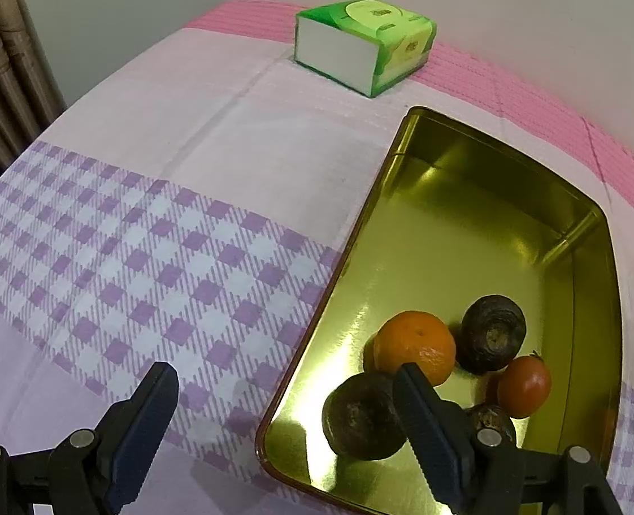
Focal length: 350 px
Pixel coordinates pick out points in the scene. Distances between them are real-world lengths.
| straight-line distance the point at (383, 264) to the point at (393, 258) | 0.8 cm. |
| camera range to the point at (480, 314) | 16.8 cm. |
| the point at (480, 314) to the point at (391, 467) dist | 9.0 cm. |
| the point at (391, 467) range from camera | 14.7 cm. |
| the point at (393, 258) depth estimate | 20.8 cm. |
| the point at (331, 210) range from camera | 22.2 cm. |
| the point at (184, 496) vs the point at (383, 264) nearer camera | The point at (184, 496). |
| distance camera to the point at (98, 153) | 23.1 cm. |
